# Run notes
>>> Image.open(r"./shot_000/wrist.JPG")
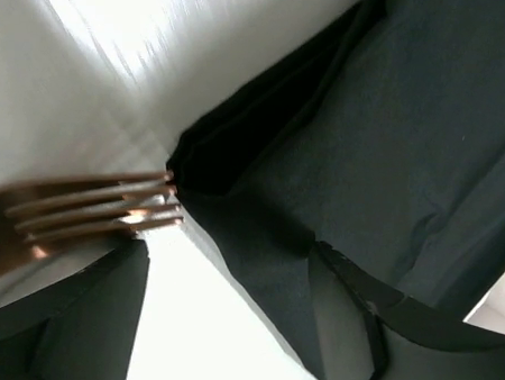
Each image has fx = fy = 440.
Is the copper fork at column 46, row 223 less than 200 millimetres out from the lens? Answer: yes
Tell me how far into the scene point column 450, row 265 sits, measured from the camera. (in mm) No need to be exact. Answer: 383 millimetres
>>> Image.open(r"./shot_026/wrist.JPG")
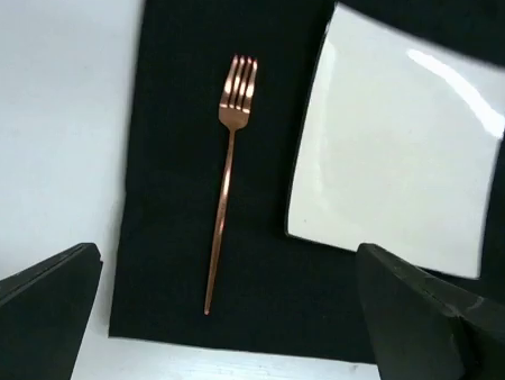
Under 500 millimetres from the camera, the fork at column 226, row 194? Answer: yes
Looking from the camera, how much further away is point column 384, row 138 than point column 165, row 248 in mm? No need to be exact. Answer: 66 millimetres
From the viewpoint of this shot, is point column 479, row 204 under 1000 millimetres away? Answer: yes
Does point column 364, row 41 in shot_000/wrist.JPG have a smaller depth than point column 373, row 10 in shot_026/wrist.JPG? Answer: yes
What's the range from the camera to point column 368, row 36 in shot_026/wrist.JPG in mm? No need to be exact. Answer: 423 millimetres
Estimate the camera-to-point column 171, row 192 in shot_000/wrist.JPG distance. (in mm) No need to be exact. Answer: 144 millimetres
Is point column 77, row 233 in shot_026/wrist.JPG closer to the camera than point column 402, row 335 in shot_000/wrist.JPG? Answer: no
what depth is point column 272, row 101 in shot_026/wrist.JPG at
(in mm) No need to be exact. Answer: 396 millimetres
